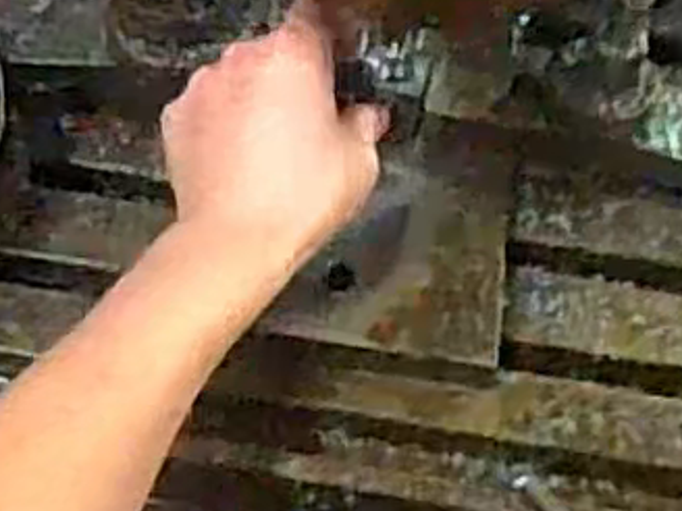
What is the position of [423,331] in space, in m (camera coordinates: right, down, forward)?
(0.031, 0.029, 0.505)

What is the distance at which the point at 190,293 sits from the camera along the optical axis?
1.362 ft

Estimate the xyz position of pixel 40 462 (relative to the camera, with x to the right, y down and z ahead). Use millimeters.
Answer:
(-82, 56, 354)

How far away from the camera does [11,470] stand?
349mm

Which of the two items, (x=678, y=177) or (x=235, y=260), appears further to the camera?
(x=678, y=177)

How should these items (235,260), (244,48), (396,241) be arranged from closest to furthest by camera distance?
(235,260) < (244,48) < (396,241)

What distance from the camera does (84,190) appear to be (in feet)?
1.841

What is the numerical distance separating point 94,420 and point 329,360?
0.158 meters

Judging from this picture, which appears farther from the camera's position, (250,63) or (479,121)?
(479,121)

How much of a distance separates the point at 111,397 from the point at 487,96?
0.791 ft

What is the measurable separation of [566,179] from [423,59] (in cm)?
8.2

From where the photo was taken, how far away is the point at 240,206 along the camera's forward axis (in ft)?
1.470

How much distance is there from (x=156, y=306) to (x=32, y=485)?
0.079 m

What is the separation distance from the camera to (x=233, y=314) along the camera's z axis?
426 millimetres

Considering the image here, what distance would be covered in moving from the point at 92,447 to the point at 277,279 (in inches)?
4.16

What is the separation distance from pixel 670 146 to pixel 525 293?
8.4 centimetres

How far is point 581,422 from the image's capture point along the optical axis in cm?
51.3

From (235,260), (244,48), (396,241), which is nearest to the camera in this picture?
(235,260)

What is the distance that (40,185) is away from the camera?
1.806 feet

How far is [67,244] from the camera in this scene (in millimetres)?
553

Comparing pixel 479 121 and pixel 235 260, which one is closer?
pixel 235 260

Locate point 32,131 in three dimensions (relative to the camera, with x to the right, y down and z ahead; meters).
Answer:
(-0.131, -0.052, 0.549)

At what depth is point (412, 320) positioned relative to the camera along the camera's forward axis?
507mm
